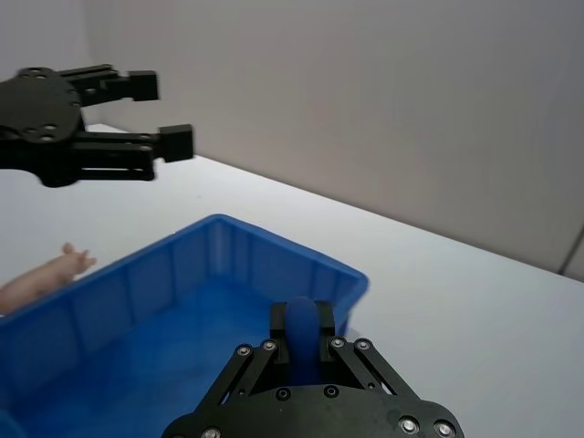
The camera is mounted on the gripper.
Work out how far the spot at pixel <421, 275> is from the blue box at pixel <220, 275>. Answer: 0.245m
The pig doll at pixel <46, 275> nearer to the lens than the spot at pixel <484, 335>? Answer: Yes
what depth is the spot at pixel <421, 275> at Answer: 0.446m
